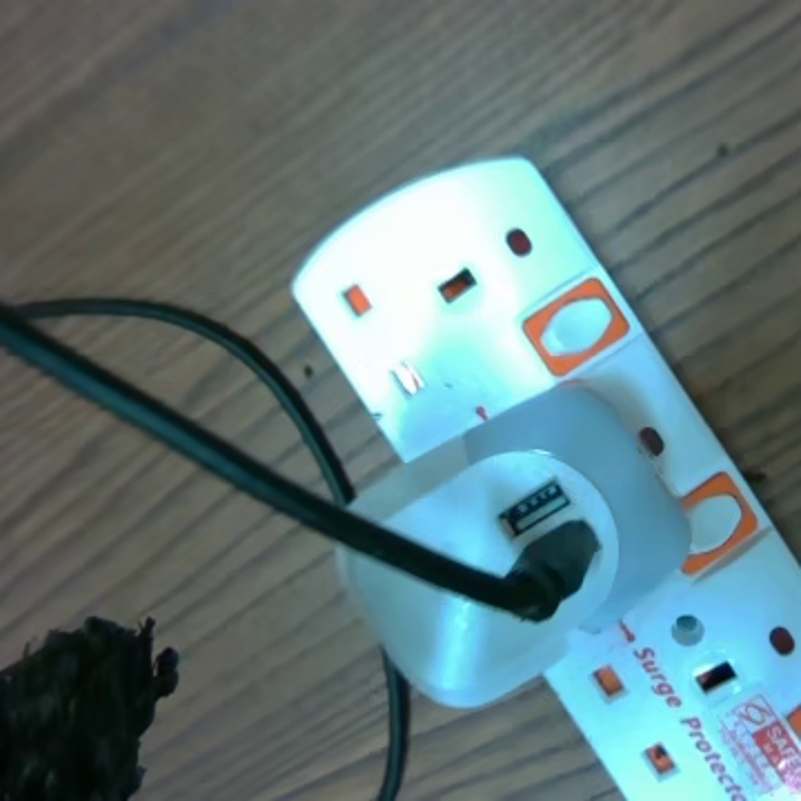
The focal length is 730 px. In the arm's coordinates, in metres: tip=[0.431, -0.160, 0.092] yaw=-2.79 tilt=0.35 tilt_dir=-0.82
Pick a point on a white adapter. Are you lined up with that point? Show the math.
White adapter: at (528, 403)
Going straight down, the gripper lands at: (517, 620)
Error right in the image ≈ -0.003 m
Error up in the image ≈ 0.029 m
Image right, in the arm's axes = (cos(yaw), sin(yaw)) = (cos(-2.79), sin(-2.79)) = (-0.939, -0.344)
Image up, in the arm's axes = (-sin(yaw), cos(yaw)) = (0.344, -0.939)
Move = error right × image right + error up × image up = -0.003 × (-0.939, -0.344) + 0.029 × (0.344, -0.939) = (0.013, -0.026) m
Goal = tip + move = (0.431, -0.160) + (0.013, -0.026) = (0.444, -0.186) m
Distance to move = √(0.013² + (-0.026)²) = 0.029 m
Lined up (within 0.02 m)? 0.029 ≥ 0.02, so no
